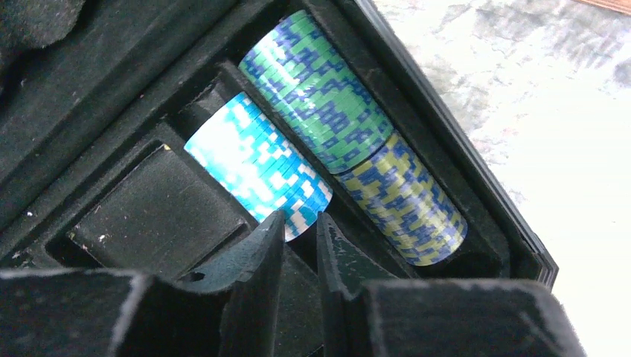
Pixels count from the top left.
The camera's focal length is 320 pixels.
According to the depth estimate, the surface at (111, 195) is 18.6 centimeters from the camera.
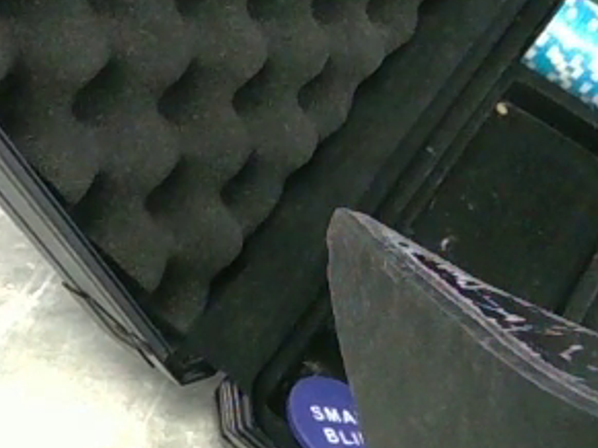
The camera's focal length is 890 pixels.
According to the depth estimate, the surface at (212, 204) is 31.7 centimeters from the camera.
